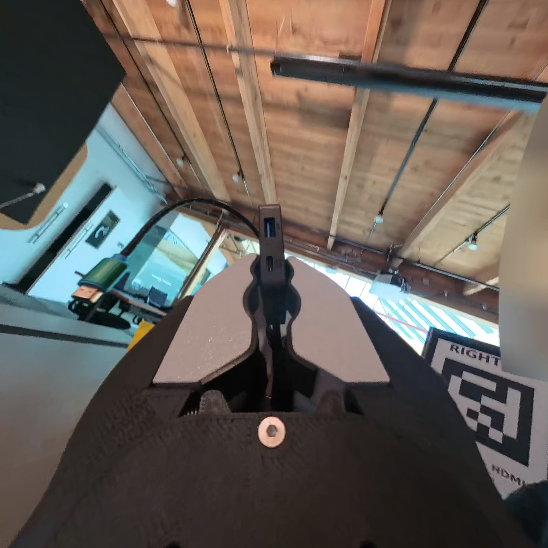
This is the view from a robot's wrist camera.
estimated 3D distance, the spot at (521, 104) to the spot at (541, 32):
0.48 m.
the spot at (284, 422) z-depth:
0.05 m.
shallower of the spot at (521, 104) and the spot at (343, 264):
The spot at (521, 104).
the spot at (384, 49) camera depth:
1.93 m.
